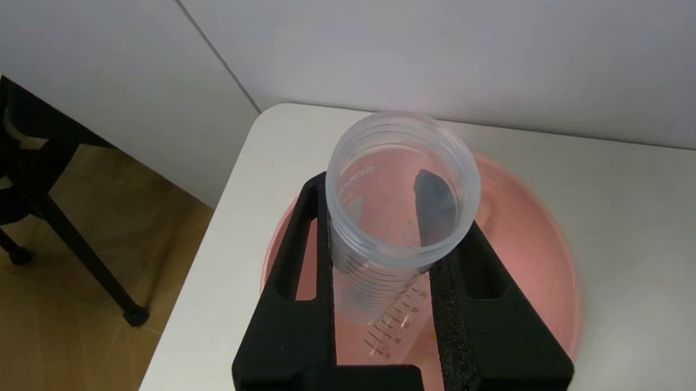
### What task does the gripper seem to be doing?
Holding a container over a pink, round object

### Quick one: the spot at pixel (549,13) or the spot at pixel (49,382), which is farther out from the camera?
spot at pixel (49,382)

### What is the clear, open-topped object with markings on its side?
A graduated plastic tube

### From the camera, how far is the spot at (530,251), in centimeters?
19.4

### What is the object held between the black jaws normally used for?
Holding and measuring liquids

